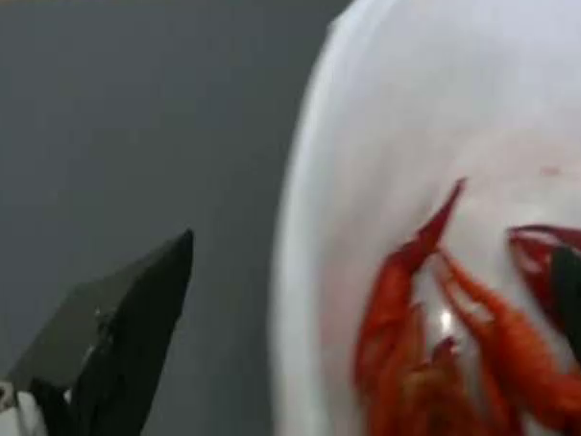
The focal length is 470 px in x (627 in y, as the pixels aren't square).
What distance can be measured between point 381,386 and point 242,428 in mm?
56

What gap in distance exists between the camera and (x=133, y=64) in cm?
25.6

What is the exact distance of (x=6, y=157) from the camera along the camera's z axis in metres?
0.23

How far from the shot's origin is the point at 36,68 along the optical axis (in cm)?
25.6

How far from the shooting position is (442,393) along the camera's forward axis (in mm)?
143

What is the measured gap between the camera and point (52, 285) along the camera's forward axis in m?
0.20

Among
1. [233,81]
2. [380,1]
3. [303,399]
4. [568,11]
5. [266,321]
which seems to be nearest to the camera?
[303,399]

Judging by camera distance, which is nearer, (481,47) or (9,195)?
(481,47)

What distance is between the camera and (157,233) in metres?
0.21

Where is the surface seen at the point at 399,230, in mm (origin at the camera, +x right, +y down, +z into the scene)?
(42, 4, 173)

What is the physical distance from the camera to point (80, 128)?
239 millimetres

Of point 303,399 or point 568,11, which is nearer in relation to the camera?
point 303,399

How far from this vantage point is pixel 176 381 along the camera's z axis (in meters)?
0.18

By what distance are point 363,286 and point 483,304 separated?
42mm

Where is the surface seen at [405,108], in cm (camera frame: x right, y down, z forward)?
(3.8, -2.7, 15.1)

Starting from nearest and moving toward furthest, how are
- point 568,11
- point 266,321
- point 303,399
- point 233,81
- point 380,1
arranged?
point 303,399, point 380,1, point 568,11, point 266,321, point 233,81

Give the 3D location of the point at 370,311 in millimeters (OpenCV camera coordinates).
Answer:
(29, 25, 166)

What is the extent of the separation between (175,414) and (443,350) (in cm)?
10.2

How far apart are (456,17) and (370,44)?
44mm

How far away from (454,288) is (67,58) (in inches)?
8.50

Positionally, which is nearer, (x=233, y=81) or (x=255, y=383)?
(x=255, y=383)

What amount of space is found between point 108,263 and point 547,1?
0.19m

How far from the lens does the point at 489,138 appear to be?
0.587ft
